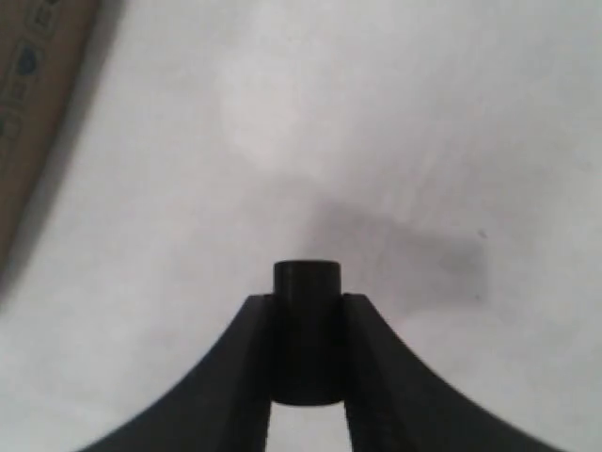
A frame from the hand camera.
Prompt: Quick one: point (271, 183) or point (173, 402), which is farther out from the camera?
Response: point (271, 183)

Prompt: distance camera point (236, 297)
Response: 15.2 cm

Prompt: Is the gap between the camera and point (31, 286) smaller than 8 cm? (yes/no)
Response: no

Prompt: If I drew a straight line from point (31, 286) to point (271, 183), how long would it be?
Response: 8.7 cm

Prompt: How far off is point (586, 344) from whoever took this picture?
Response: 14.5 cm

